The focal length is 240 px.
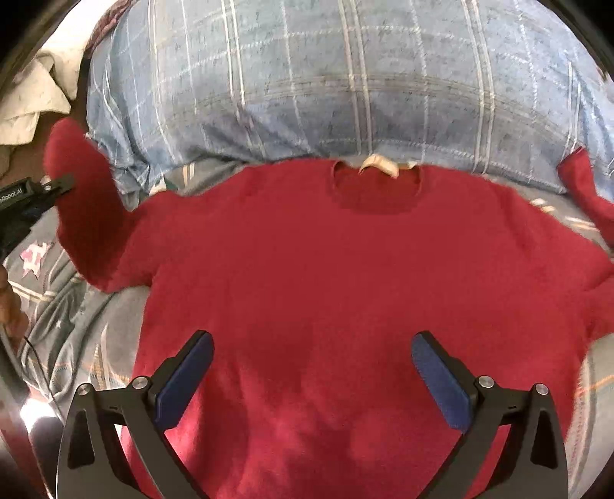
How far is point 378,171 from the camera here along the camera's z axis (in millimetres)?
221

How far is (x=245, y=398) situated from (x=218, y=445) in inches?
1.54

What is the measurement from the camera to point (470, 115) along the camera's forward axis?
18.6 cm

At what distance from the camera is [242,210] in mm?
220

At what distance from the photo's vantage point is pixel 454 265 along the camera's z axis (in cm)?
14.4

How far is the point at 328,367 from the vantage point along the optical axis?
12.4 centimetres

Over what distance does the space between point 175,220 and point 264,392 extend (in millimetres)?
196

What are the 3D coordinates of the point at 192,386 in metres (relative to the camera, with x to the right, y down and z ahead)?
(-0.050, 0.052, 0.080)

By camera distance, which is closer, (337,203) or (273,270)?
(273,270)

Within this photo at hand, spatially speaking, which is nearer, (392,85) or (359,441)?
(359,441)

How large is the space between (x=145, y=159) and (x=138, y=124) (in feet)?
0.24

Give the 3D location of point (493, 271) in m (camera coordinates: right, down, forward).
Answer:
(0.130, 0.007, 0.132)

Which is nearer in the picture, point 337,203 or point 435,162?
point 337,203

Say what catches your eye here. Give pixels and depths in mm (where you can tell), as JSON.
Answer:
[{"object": "red sweater", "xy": [326, 269], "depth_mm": 164}, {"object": "blue plaid pillow", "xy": [345, 85], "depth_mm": 209}, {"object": "bed", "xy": [77, 346]}]

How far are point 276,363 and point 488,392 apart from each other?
0.11 metres

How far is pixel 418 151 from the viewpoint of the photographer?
0.25 meters

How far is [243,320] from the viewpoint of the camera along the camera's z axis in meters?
0.15

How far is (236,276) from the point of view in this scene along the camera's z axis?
17.4 cm
